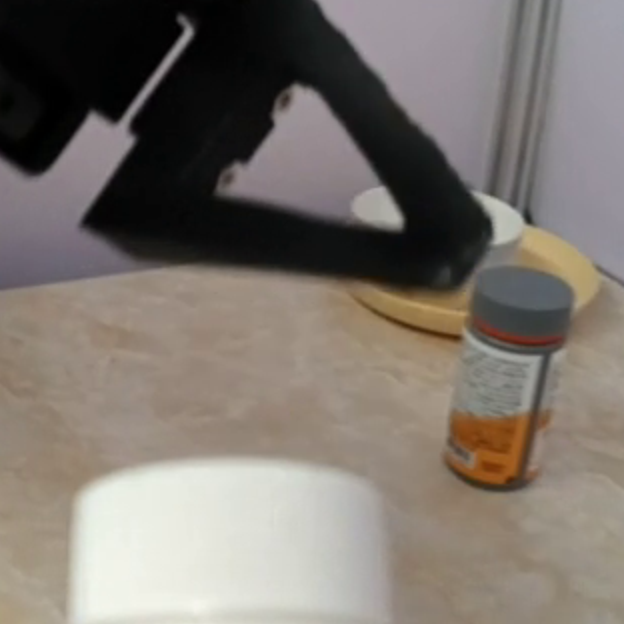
Suppose a coordinate system puts the cap at pixel x=207, y=537 at a lower x than the grey-capped orange-labelled bottle at pixel x=521, y=307. Toward which image side, left or right, does x increase?
(A) left
(B) right
Answer: (B) right
To pass between the grey-capped orange-labelled bottle at pixel x=521, y=307 and the cap at pixel x=207, y=537 without going around either, which side of the grey-capped orange-labelled bottle at pixel x=521, y=307 should the fingers skim past, left or right?
(A) right
(B) left
Answer: (B) left
With only a small cloth at hand, which would be easier to cover completely, the cap at pixel x=207, y=537 or the grey-capped orange-labelled bottle at pixel x=521, y=307?
(A) the cap
(B) the grey-capped orange-labelled bottle
Answer: (A) the cap
Suppose a lens blur is added that grows stronger with distance from the camera. Which of the cap at pixel x=207, y=537 or the grey-capped orange-labelled bottle at pixel x=521, y=307 would be more blurred?
(A) the grey-capped orange-labelled bottle
(B) the cap
Answer: (A) the grey-capped orange-labelled bottle
